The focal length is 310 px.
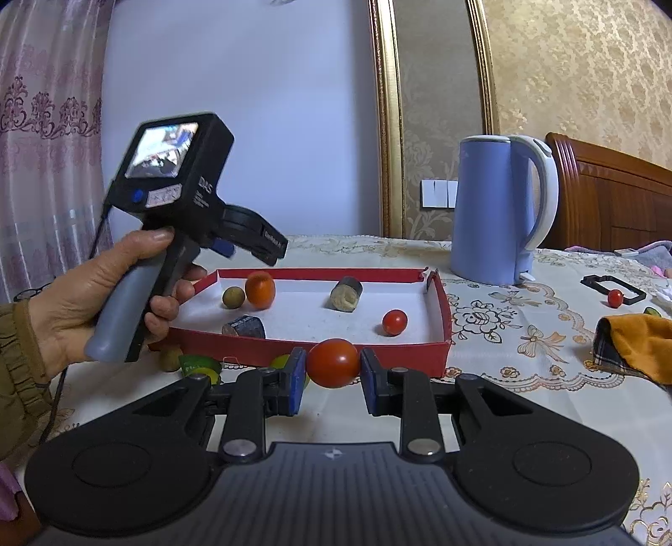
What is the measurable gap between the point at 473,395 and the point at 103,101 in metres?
1.716

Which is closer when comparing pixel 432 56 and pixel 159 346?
pixel 159 346

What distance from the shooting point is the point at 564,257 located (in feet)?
1.892

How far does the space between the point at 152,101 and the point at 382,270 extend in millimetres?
1270

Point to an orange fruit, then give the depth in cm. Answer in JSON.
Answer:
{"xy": [260, 290], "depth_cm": 38.6}

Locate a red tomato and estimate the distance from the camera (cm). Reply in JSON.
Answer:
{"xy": [332, 363], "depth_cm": 13.2}

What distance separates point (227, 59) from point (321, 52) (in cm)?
36.9

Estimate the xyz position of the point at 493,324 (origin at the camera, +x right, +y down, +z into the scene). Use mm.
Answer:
(188, 51, 333)

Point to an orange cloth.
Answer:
(638, 340)

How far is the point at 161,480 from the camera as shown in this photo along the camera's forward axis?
4.2cm

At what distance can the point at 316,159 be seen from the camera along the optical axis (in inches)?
41.95

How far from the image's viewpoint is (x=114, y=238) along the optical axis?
1.233 m

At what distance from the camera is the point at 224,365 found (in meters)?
0.287

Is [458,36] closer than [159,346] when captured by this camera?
No

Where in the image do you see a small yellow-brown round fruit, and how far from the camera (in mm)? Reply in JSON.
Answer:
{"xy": [234, 297], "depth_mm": 401}

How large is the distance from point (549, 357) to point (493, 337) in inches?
2.74

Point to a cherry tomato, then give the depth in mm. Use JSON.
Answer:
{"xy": [395, 321], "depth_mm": 319}

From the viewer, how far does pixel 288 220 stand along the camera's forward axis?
114.2 cm

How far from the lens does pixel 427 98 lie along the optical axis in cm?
87.8

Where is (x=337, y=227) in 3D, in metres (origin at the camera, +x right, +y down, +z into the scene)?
(0.015, -0.196, 1.137)

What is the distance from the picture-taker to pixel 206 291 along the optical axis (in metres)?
0.440

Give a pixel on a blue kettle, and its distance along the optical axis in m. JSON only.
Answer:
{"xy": [496, 209], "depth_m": 0.423}

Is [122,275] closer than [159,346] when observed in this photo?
Yes
